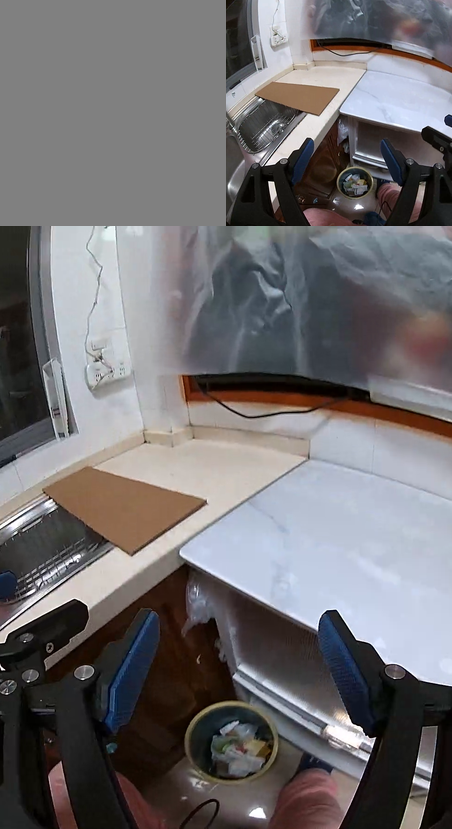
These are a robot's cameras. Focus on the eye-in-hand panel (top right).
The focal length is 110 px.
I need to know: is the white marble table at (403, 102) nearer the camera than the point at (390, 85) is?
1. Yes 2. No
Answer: 1
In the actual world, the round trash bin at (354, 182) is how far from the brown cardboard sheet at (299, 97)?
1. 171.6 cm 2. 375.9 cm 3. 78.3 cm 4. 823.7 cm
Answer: 3
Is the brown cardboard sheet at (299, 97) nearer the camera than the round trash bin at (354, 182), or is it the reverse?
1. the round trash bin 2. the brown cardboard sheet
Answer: 2
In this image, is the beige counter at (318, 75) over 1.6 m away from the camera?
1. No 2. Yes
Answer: 1
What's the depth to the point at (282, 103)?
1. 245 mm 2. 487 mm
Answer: 2
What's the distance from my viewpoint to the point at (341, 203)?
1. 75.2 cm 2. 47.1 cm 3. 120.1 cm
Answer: 1
